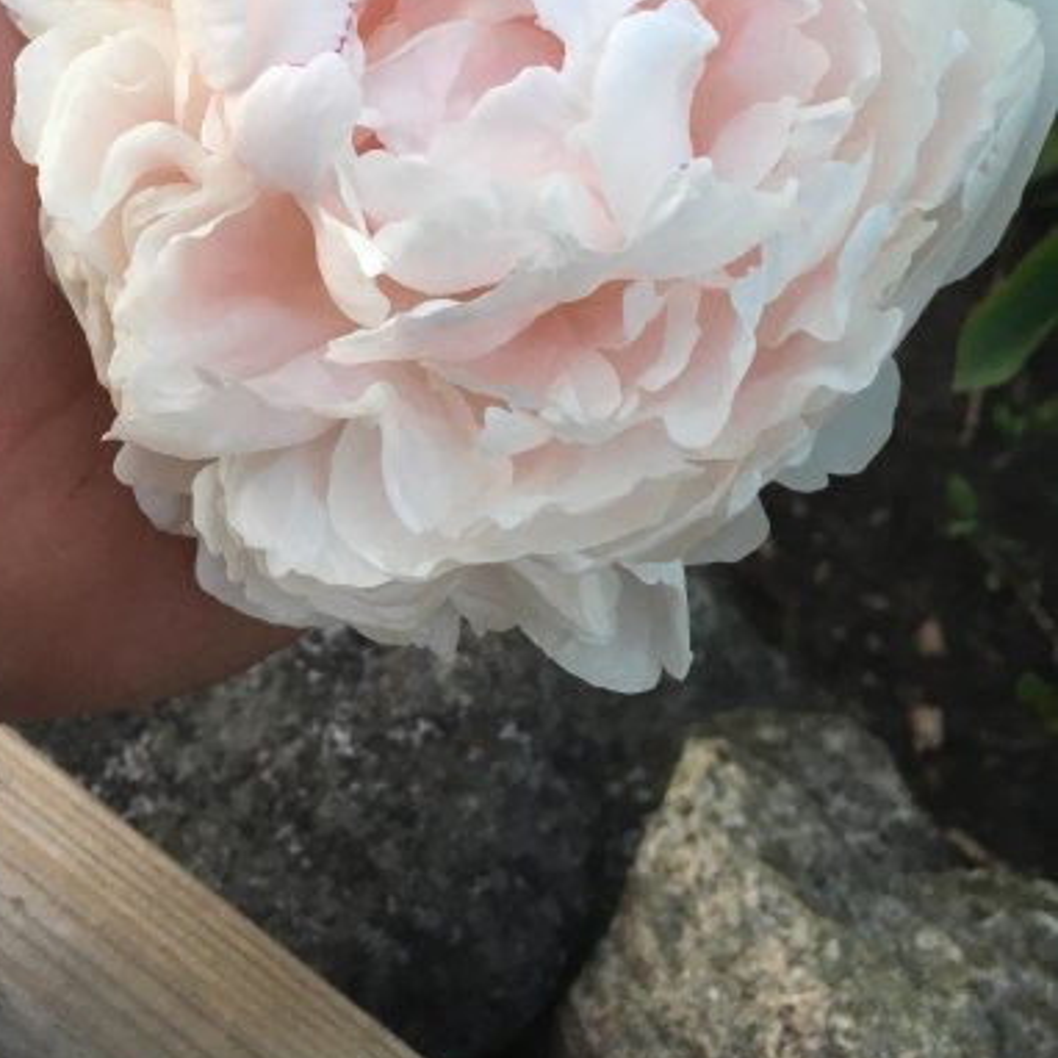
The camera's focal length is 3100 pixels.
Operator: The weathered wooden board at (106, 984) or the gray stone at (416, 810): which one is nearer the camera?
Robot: weathered wooden board
